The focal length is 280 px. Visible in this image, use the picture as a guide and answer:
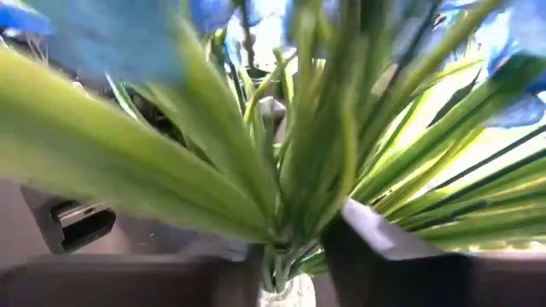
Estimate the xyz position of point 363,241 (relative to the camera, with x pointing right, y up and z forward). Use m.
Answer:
(0.022, -0.022, 0.066)

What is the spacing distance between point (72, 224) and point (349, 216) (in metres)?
0.178

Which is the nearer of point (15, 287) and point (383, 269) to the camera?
point (15, 287)

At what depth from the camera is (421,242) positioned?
6.3 centimetres

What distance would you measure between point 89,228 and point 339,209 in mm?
173

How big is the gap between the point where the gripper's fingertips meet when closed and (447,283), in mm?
71

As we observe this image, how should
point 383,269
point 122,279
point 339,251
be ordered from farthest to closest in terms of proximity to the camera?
1. point 339,251
2. point 383,269
3. point 122,279

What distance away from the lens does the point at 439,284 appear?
0.041 metres

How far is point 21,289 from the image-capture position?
0.112 ft

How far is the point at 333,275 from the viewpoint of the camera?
0.087 meters

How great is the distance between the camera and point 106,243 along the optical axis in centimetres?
26.8

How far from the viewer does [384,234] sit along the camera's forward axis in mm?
66

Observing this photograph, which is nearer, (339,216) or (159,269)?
(159,269)

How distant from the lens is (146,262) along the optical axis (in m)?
0.035

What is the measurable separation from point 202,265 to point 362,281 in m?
0.048

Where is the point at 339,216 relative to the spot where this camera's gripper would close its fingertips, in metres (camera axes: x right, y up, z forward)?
(0.009, 0.000, -0.028)

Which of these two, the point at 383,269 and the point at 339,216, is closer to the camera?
the point at 383,269

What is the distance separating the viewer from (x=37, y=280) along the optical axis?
0.110 ft

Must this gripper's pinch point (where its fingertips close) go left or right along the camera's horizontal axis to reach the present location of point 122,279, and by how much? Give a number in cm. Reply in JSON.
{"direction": "left", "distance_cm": 2.9}

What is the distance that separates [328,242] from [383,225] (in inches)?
0.93

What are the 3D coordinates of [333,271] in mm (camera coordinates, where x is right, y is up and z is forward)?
(20, -38, 88)

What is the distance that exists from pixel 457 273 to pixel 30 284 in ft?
0.183

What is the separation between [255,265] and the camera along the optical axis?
0.077 m

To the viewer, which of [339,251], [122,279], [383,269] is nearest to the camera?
[122,279]

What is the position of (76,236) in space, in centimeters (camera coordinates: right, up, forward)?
(-12.4, -5.4, 17.5)
